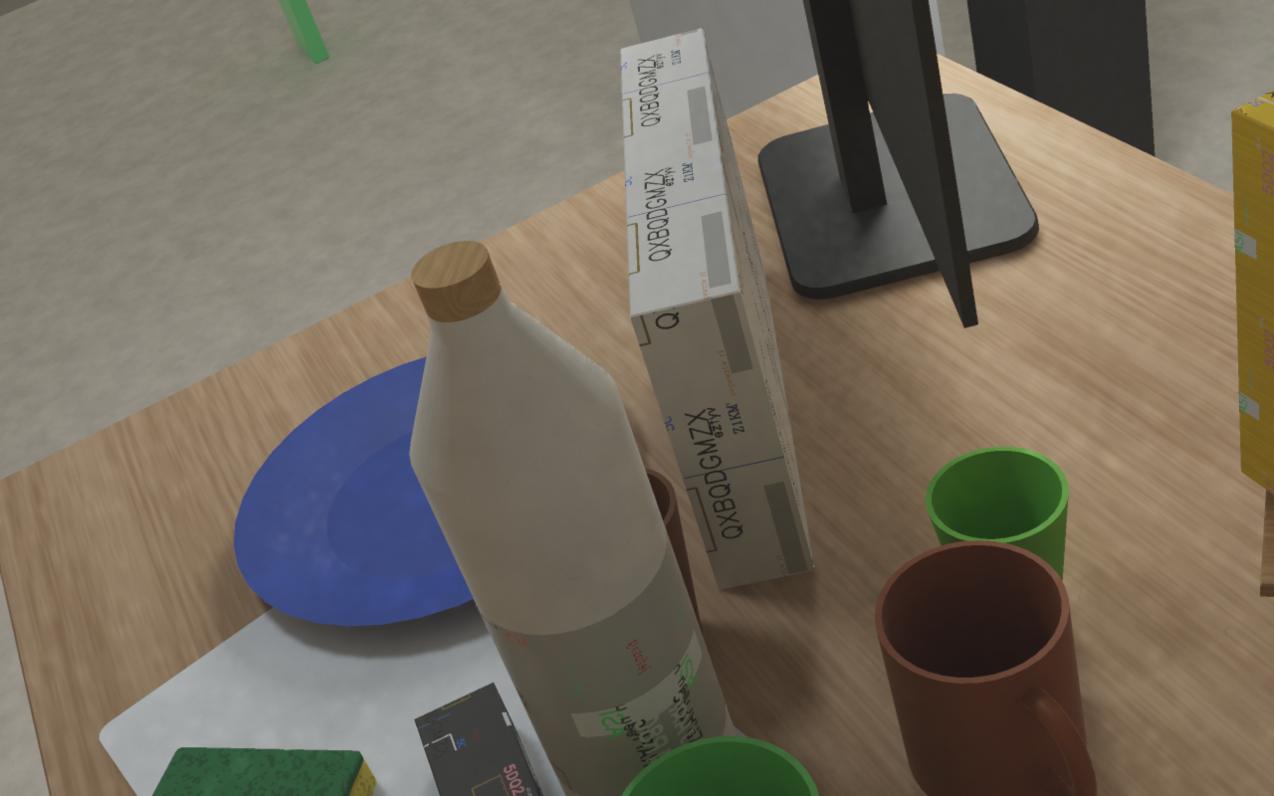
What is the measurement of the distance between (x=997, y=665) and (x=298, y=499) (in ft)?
1.542

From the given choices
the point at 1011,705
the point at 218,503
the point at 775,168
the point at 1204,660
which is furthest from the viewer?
the point at 775,168

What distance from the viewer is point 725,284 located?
72.9cm

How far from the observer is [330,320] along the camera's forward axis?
1174 mm

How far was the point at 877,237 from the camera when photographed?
105.1 cm

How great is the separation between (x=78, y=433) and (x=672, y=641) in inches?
90.09

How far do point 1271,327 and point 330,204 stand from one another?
270.7 centimetres

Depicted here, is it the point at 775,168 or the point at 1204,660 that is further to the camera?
the point at 775,168

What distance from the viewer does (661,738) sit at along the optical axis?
675mm

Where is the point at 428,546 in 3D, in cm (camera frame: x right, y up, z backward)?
(-12.7, -9.0, -92.8)

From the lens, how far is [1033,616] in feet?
2.297

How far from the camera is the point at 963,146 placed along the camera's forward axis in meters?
1.113

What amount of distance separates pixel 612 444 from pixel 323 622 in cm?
34.0

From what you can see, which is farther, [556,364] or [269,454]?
[269,454]

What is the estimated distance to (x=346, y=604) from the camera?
2.919 ft

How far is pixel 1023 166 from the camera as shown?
109.0 centimetres

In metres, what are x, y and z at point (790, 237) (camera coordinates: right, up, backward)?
(0.108, 0.113, -1.079)
